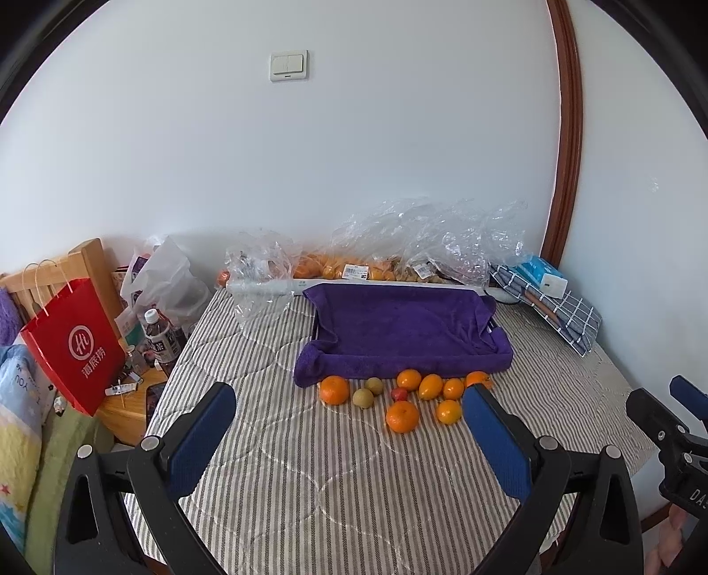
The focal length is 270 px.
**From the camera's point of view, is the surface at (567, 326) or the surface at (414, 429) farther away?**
Probably the surface at (567, 326).

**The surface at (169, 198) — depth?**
Looks like 571 mm.

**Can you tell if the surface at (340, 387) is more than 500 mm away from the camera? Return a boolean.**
false

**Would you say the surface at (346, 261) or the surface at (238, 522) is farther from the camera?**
The surface at (346, 261) is further.

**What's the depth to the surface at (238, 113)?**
About 484 mm from the camera.

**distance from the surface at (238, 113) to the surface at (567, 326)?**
That's roughly 884 mm.

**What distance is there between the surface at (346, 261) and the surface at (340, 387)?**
It's about 361 mm.

